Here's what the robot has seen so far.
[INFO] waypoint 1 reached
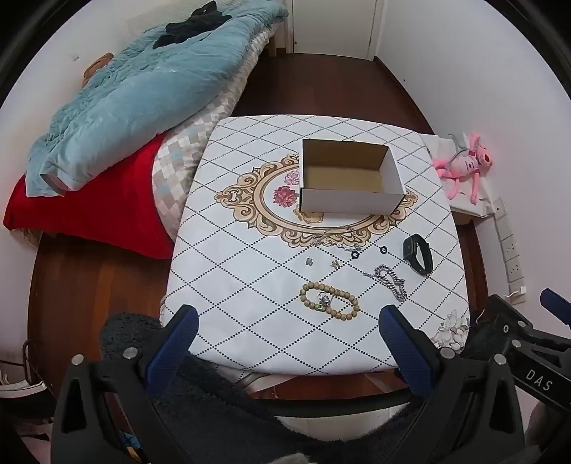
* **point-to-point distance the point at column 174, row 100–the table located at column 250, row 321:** 51.1cm
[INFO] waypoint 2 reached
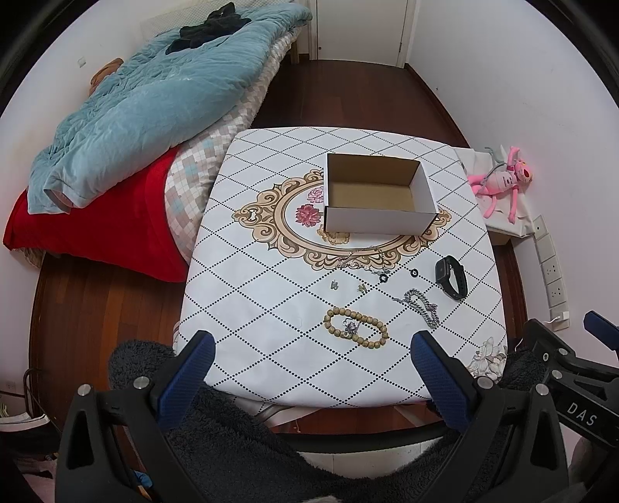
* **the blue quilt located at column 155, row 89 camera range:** 35.3cm
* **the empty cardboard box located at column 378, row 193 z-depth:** 41.7cm
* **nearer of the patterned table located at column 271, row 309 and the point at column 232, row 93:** The patterned table located at column 271, row 309
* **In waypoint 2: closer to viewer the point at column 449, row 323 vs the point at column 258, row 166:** The point at column 449, row 323
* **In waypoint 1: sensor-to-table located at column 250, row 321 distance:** 31.4cm
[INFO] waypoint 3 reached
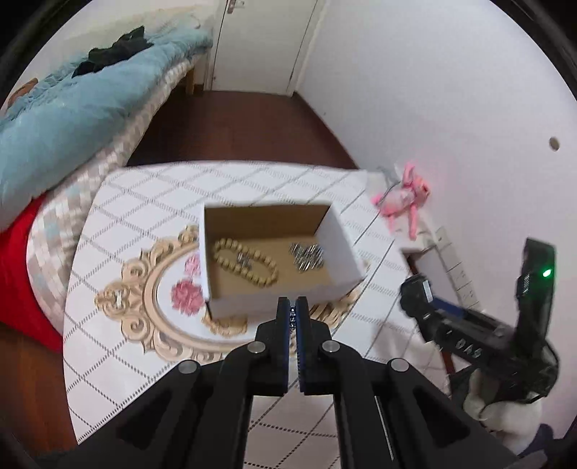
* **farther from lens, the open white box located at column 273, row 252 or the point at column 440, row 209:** The point at column 440, row 209
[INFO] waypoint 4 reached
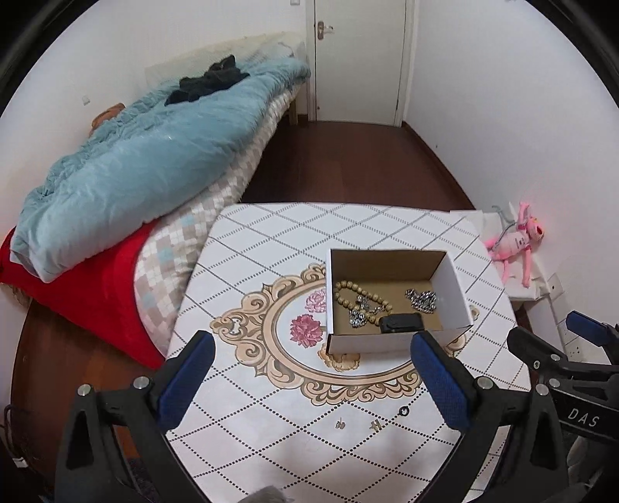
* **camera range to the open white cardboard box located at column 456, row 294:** 26.8cm
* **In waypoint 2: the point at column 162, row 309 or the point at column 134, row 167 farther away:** The point at column 162, row 309
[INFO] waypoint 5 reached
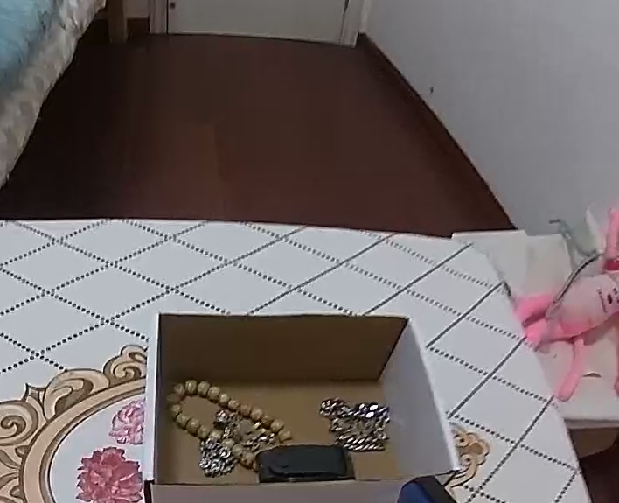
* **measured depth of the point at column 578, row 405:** 75.6cm
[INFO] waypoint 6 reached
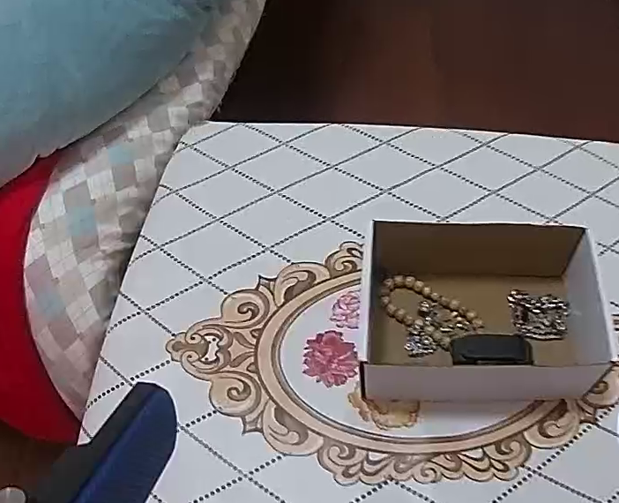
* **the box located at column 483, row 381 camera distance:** 35.1cm
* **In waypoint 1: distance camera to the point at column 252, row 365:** 28.7cm
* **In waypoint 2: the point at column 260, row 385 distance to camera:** 29.4cm
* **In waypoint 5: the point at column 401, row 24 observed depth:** 196.4cm
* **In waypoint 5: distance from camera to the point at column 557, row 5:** 106.9cm
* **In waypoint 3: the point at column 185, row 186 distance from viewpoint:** 34.2cm
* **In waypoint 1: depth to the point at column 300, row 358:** 29.1cm
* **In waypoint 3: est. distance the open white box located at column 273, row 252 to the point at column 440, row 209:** 78.3cm
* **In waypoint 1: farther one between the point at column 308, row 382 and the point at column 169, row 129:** The point at column 308, row 382
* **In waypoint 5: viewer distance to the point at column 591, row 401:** 77.1cm
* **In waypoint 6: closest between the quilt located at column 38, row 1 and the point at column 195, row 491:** The point at column 195, row 491
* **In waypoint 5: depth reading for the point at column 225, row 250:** 48.7cm
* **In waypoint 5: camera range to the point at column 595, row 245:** 92.9cm
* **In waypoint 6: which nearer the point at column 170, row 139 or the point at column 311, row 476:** The point at column 311, row 476
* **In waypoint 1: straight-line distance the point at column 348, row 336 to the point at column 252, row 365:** 15.2cm
